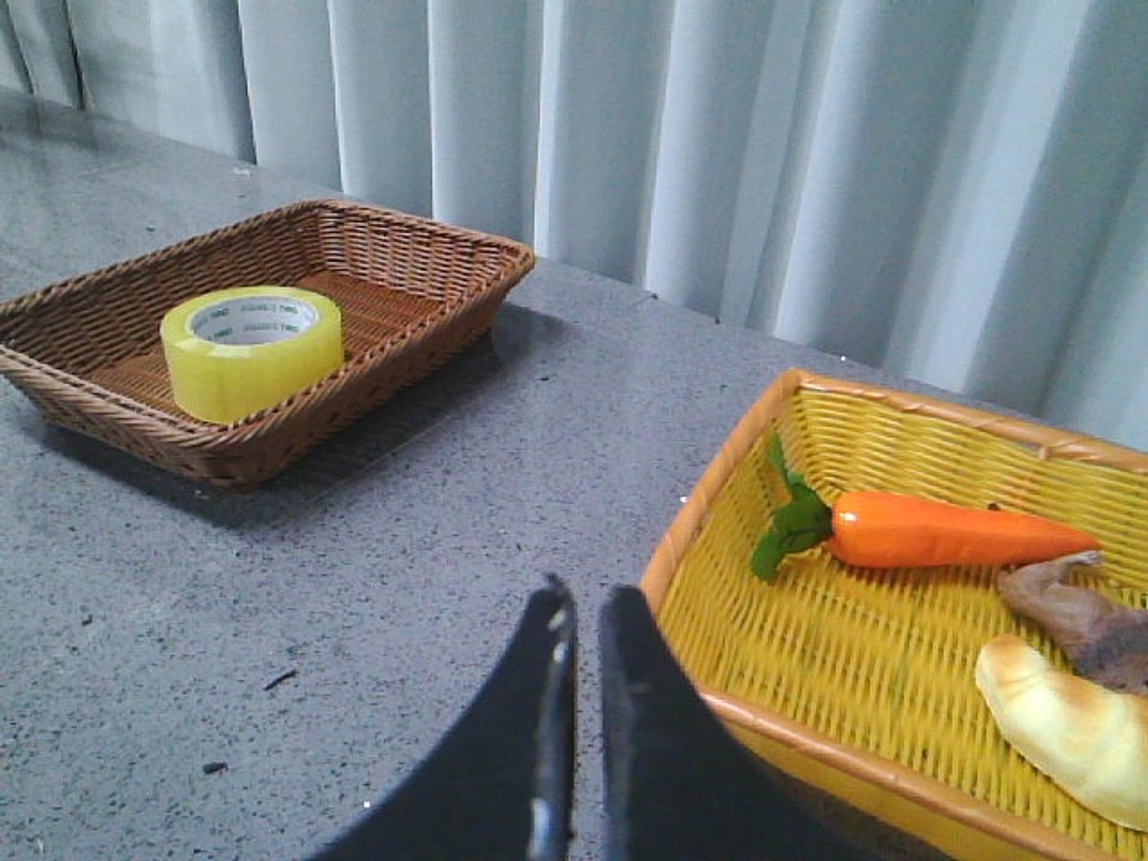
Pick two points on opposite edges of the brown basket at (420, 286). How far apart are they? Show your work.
Real size ≈ 35.1 cm
Opposite edges: (47, 421), (533, 257)
Size in the image = √((533 − 47)² + (421 − 257)²) = 513 px
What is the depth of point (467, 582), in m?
0.47
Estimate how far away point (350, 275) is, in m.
0.78
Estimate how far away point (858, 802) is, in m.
0.34
